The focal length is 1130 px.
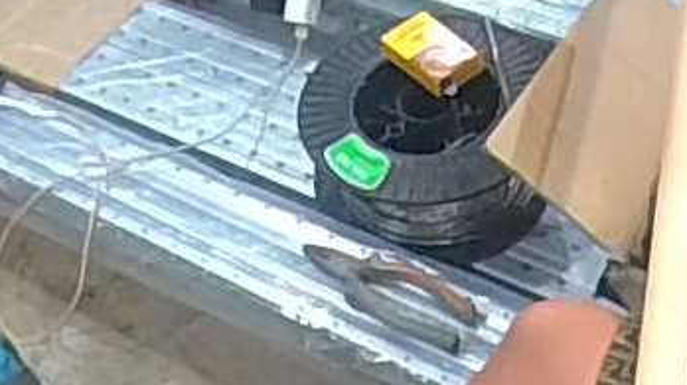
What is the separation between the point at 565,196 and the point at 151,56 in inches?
23.13

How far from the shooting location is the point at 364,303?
0.96 m

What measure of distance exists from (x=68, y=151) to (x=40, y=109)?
73 millimetres

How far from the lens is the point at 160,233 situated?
104.1cm

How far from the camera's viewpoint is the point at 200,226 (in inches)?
41.06

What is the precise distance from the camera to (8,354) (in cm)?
87.6

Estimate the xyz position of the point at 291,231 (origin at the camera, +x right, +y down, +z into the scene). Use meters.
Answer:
(-0.045, 0.034, 1.014)

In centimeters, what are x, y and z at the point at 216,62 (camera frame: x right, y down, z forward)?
(-14.1, -14.5, 127.0)

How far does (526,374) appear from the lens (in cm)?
62.5

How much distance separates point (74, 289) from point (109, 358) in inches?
3.94

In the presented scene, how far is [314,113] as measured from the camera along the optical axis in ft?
3.53

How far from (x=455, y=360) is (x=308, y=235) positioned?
0.18m

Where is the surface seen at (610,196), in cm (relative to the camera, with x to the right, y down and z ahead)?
(21.0, 0.3, 88.0)

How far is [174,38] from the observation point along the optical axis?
129.2cm

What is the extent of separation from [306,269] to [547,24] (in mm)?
366

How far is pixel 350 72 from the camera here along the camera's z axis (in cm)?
109.7

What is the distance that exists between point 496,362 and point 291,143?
57.5 cm

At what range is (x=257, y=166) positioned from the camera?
46.15 inches
